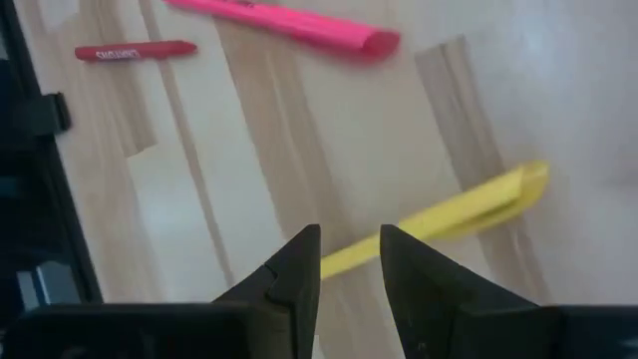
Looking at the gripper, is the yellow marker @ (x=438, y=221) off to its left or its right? Right
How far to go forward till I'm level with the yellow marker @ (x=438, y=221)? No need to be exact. 3 cm
